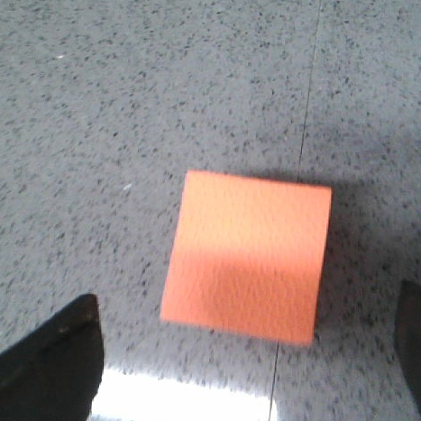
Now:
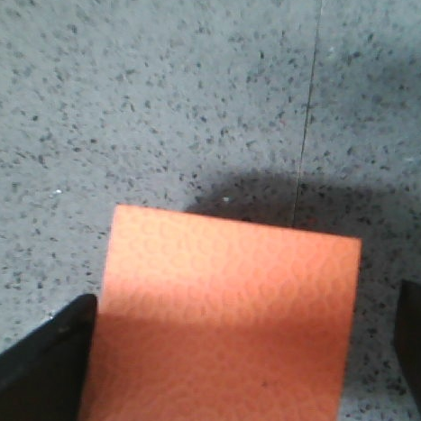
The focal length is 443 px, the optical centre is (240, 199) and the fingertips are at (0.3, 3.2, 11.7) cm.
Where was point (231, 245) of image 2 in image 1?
[255, 194]
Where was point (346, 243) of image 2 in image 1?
[322, 190]
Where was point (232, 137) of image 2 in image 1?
[252, 147]
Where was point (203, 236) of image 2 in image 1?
[239, 189]
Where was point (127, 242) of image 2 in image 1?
[194, 193]
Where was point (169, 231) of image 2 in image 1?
[219, 186]
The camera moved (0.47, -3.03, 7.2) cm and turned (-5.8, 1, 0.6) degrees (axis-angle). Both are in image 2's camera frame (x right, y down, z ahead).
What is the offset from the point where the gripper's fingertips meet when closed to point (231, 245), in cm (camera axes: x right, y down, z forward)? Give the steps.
In image 1: (255, 194)
Lens distortion: small
With the camera's turn undone = (255, 194) rotated by (5.8, -1, -0.6) degrees = (247, 149)
Shift in y = 149 - 245 = -96 px
Pixels from centre = 149 - 199 = -50 px
Depth = (focal length × move down - pixels from centre × move ahead) / shift = (443 × (-3.03) - (-50) × 7.2) / (-96) = (-1342.29 - (-360)) / (-96) = -982.29 / (-96) = 10.2 cm
Right of the camera = (x - centre x) × depth / focal length = (231 - 240) × 10.2 / 443 = -0.2 cm
Down from the camera = (y - centre y) × depth / focal length = (245 - 199) × 10.2 / 443 = 1.1 cm
From the fingertips = (right, down, depth) - fingertips = (-0.2, 1.1, 10.2) - (0.3, 3.2, 11.7) = (-0.5, -2.1, -1.5) cm
Between the fingers? no
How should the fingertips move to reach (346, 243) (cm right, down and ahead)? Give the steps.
In image 1: (322, 190)
Lens distortion: small
With the camera's turn undone = (322, 190) rotated by (5.8, -1, -0.6) degrees = (314, 144)
Shift in y = 144 - 243 = -99 px
Pixels from centre = 144 - 199 = -55 px
Depth = (focal length × move down - pixels from centre × move ahead) / shift = (443 × (-3.03) - (-55) × 7.2) / (-99) = (-1342.29 - (-396)) / (-99) = -946.29 / (-99) = 9.6 cm
Right of the camera = (x - centre x) × depth / focal length = (346 - 240) × 9.6 / 443 = 2.3 cm
Down from the camera = (y - centre y) × depth / focal length = (243 - 199) × 9.6 / 443 = 1.0 cm
From the fingertips = (right, down, depth) - fingertips = (2.3, 1.0, 9.6) - (0.3, 3.2, 11.7) = (2.0, -2.2, -2.1) cm
Between the fingers? no
